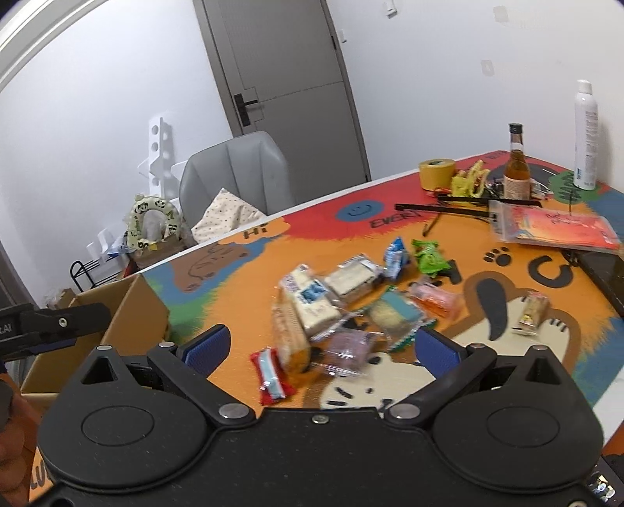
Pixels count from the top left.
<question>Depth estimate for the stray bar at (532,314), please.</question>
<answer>I'd estimate 0.231 metres.</answer>
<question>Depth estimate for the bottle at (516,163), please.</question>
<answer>I'd estimate 0.400 metres.</answer>
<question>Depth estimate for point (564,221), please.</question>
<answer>I'd estimate 0.325 metres.</answer>
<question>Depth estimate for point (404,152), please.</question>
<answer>I'd estimate 1.488 metres.</answer>
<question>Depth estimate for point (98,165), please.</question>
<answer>I'd estimate 1.593 metres.</answer>
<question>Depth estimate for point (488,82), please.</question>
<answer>I'd estimate 0.692 metres.</answer>
